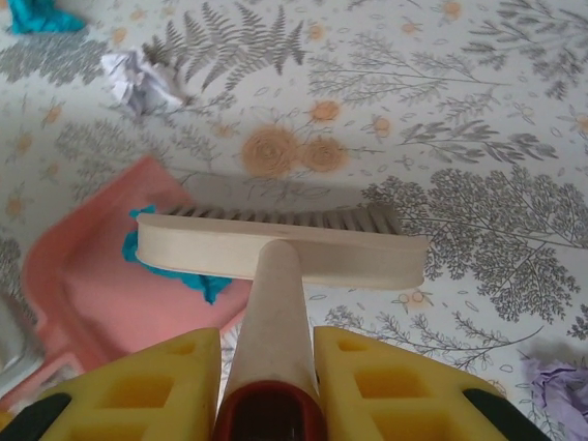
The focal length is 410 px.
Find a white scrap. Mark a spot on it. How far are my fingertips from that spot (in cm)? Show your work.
Where the fingertips would meet: at (264, 346), depth ≈ 9.3 cm
White scrap: at (142, 81), depth ≈ 32.3 cm
Ahead = object depth - fingertip depth = 32.3 - 9.3 = 23.0 cm
Right of the fingertips ≈ -9.5 cm
Down from the fingertips ≈ -12.5 cm
Distance = sqrt(ahead^2 + right^2 + down^2) = sqrt(23.0^2 + (-9.5)^2 + (-12.5)^2) = 27.8 cm
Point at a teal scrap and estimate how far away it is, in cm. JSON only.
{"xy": [197, 282], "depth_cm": 27.3}
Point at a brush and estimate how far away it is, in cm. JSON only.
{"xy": [277, 254], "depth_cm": 17.8}
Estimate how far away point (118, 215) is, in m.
0.311
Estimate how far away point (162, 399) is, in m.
0.071
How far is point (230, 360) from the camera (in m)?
0.257
